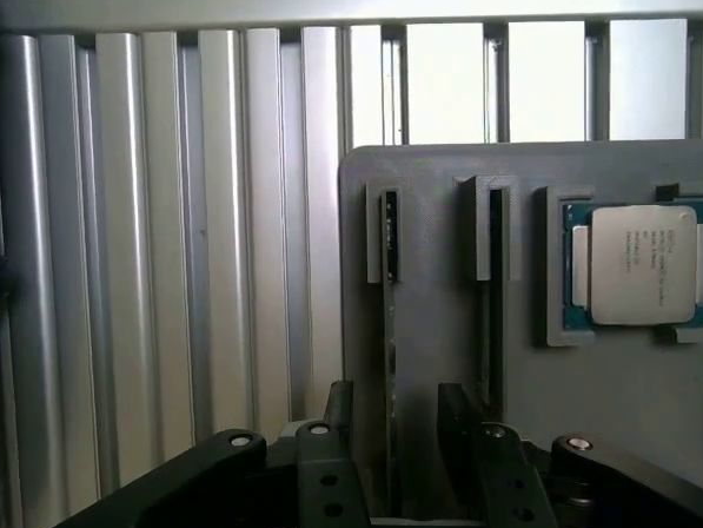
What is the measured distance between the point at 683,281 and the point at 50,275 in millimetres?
240

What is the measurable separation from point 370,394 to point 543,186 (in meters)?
0.104

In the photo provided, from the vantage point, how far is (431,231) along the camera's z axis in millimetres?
176

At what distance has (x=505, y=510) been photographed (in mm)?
75

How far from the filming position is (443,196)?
6.89 inches

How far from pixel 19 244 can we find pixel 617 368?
0.241 m

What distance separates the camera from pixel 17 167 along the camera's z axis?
0.183 m

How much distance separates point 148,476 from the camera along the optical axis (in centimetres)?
8.8

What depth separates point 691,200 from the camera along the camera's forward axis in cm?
16.3

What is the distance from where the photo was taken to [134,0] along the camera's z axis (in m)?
0.181

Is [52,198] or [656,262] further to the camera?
[52,198]

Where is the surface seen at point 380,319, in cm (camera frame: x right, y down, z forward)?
(1.1, 2.2, 18.0)

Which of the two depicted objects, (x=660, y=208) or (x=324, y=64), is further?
(x=324, y=64)

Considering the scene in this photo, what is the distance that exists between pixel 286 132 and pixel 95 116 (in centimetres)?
7.7

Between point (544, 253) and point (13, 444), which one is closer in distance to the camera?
point (544, 253)

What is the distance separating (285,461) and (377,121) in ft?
0.426

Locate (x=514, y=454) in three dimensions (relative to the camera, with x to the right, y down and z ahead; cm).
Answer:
(3.4, 4.0, 9.5)

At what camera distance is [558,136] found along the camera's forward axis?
0.180 meters

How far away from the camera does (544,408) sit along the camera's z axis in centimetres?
17.7

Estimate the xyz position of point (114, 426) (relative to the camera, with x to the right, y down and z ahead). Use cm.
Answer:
(-9.7, 6.6, 18.9)

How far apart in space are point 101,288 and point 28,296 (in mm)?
29
